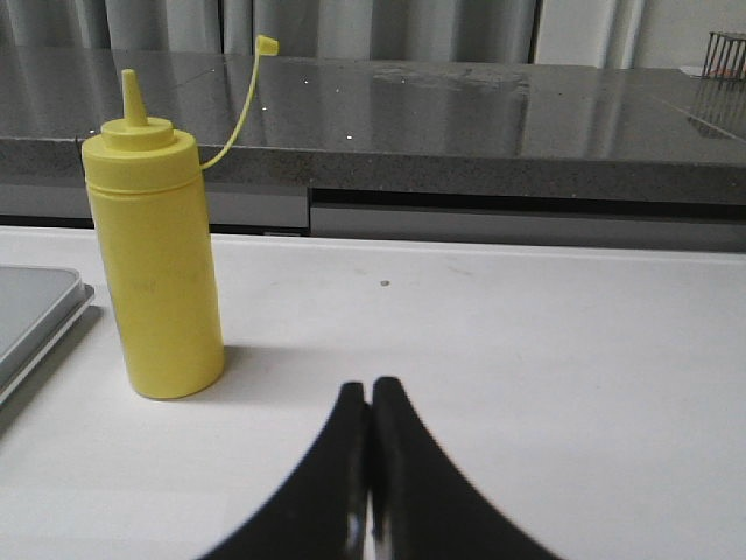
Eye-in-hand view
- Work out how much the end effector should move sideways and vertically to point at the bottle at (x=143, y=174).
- left: 124 millimeters / up: 9 millimeters
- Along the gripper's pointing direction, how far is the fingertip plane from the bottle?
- 203 millimeters
